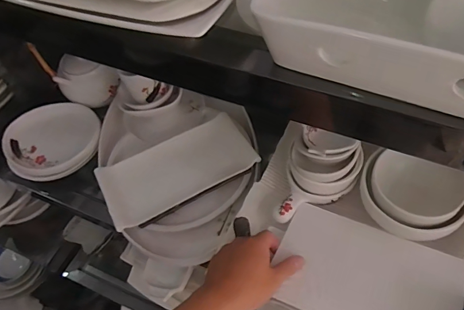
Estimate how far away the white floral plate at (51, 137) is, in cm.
72.1
